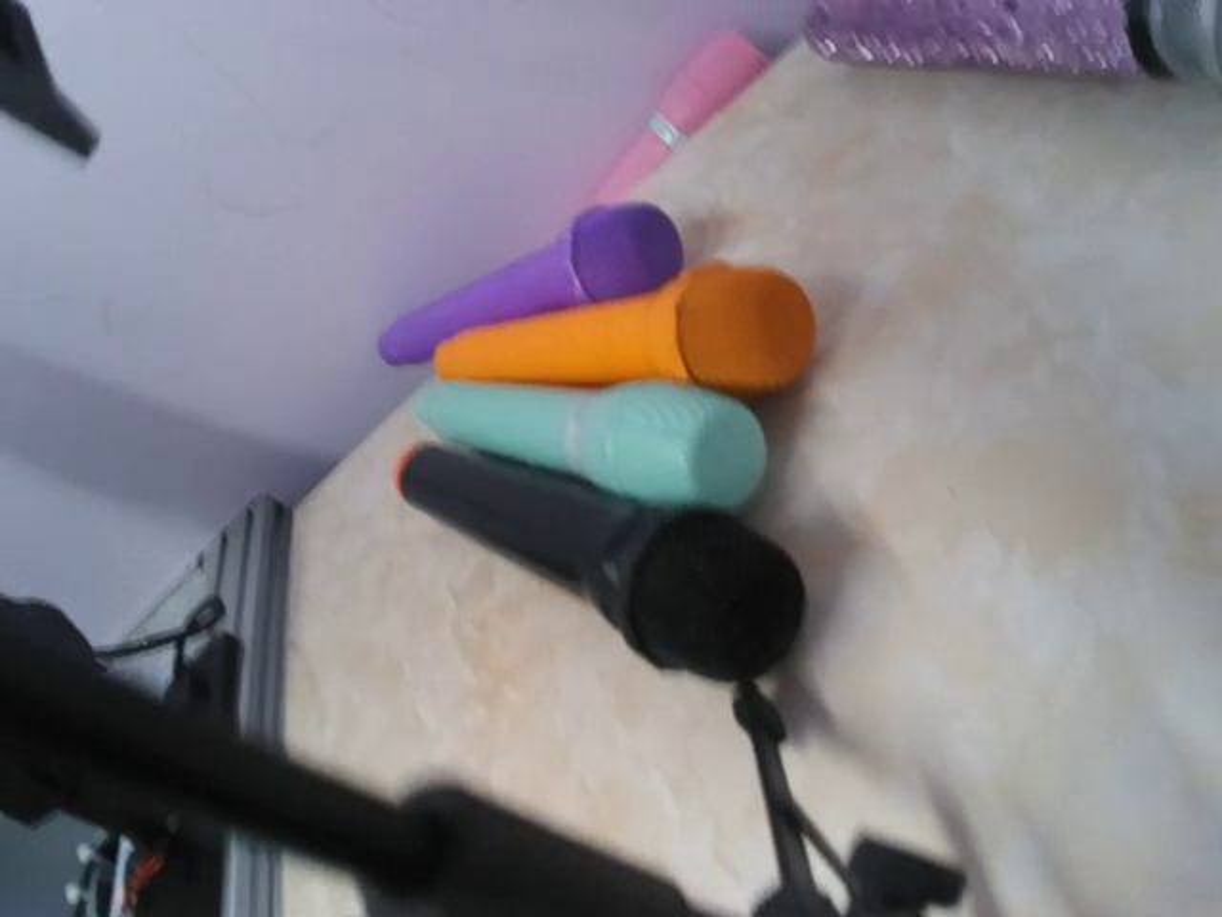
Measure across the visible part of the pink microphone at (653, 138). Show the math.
Real size ≈ 12.2 cm
Edge pixels: (596, 196), (749, 44)
Size in pixels = √((749 − 596)² + (196 − 44)²) = 216 px
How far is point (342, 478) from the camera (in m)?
0.561
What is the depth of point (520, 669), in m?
0.360
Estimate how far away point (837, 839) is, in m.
0.237
